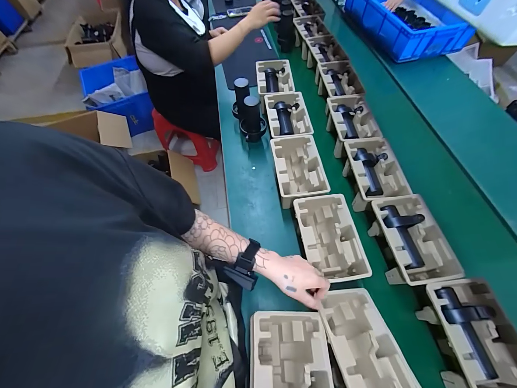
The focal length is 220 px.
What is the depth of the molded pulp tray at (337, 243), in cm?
60.3
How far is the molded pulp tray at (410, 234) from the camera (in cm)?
59.8
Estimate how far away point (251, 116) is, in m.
0.75
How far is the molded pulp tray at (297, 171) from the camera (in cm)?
71.4
